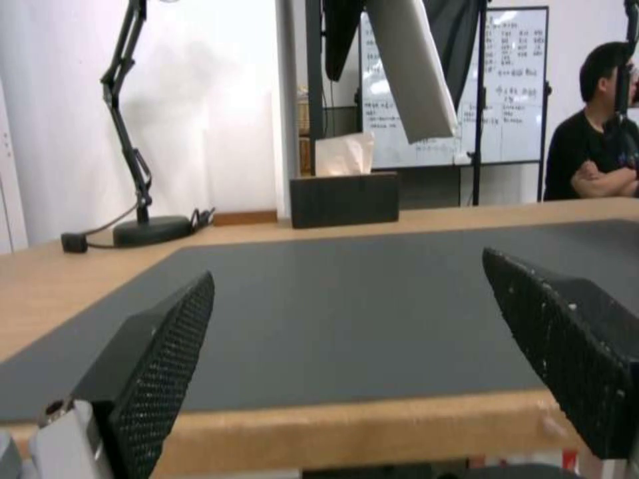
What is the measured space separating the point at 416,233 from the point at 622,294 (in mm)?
280

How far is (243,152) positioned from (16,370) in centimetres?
63.9

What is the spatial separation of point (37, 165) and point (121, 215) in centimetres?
23.8

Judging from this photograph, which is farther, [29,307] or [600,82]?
[600,82]

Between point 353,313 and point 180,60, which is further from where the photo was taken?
point 180,60

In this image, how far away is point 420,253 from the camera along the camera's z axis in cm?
43.7

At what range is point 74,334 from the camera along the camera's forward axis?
270mm

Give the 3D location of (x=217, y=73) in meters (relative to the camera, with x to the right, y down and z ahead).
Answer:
(-0.252, -0.314, 0.812)

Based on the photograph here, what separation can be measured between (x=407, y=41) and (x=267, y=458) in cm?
106.8

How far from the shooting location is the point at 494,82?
264.6 cm

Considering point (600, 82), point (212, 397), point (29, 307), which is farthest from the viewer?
point (600, 82)

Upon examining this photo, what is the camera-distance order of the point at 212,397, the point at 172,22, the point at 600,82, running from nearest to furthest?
the point at 212,397 → the point at 172,22 → the point at 600,82

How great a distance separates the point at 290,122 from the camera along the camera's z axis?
0.952 metres

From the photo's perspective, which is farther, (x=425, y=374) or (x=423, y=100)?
(x=423, y=100)

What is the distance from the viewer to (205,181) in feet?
2.788

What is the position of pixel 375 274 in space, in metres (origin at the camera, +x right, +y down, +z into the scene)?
(0.064, 0.028, 0.368)

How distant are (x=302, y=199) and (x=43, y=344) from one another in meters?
0.470

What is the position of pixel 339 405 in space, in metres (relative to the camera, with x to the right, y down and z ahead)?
(0.010, 0.064, 0.168)

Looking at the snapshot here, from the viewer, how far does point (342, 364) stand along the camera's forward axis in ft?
0.667

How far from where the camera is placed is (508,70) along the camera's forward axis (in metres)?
2.638

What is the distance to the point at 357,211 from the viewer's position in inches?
27.10

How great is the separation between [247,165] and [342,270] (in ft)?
1.663

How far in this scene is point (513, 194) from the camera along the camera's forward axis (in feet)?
9.642
